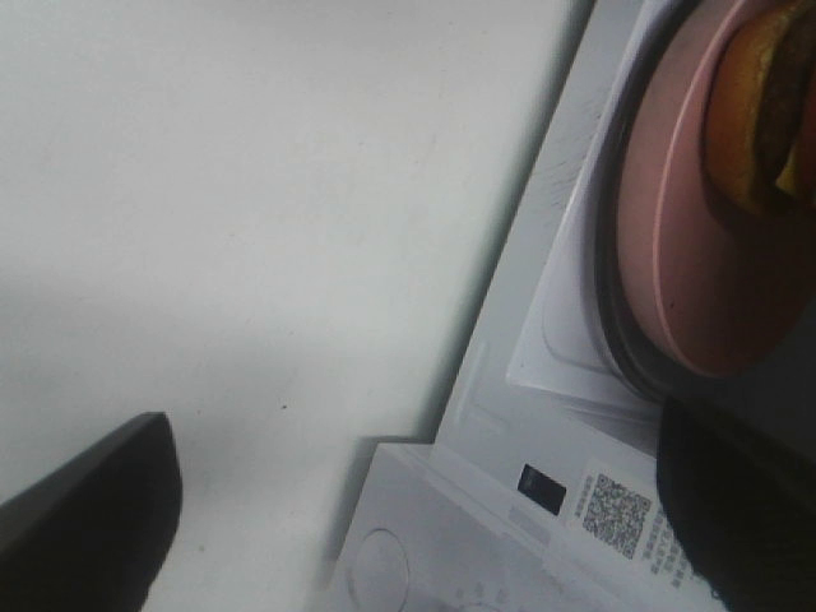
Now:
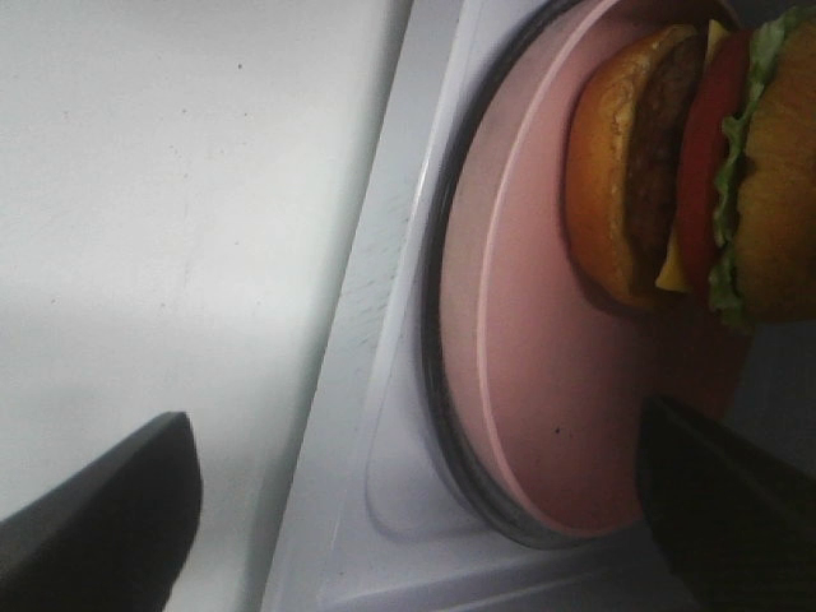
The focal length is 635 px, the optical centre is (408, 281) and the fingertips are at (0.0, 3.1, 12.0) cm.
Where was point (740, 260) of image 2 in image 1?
out of view
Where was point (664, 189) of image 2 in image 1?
[791, 112]
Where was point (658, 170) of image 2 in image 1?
[789, 97]
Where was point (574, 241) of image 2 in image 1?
[709, 155]
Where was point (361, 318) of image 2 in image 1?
[552, 188]
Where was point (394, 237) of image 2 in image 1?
[587, 129]
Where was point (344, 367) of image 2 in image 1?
[534, 224]
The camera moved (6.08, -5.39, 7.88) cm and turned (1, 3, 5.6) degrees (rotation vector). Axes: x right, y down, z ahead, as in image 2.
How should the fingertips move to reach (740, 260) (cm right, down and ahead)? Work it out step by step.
Match in image 1: out of view, so can't triangulate
Depth by eye ≈ 20.6 cm
Right of the camera ≈ 10.6 cm
Down from the camera ≈ -0.7 cm
From the fingertips = (right, down, depth) - fingertips = (10.6, -0.7, 20.6) - (0.0, 3.1, 12.0) = (10.6, -3.8, 8.6) cm
Between the fingers? no
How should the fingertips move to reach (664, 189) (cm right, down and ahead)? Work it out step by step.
Match in image 1: (791, 112)
Lens distortion: small
With the camera's turn undone = (791, 112) rotated by (-1, -3, -5.6) degrees = (728, 95)
Parallax in y = 95 - 189 = -94 px
Pixels from centre = 95 - 281 = -186 px
Depth = (focal length · move down - pixels from centre · move ahead) / parallax = (635 · (-5.39) - (-186) · 7.88) / (-94) = (-3422.65 - (-1465.68)) / (-94) = -1956.97 / (-94) = 20.8 cm
Right of the camera = (x - centre x) · depth / focal length = (664 - 408) · 20.8 / 635 = 8.4 cm
Down from the camera = (y - centre y) · depth / focal length = (189 - 281) · 20.8 / 635 = -3.0 cm
From the fingertips = (right, down, depth) - fingertips = (8.4, -3.0, 20.8) - (0.0, 3.1, 12.0) = (8.4, -6.1, 8.8) cm
Between the fingers? no
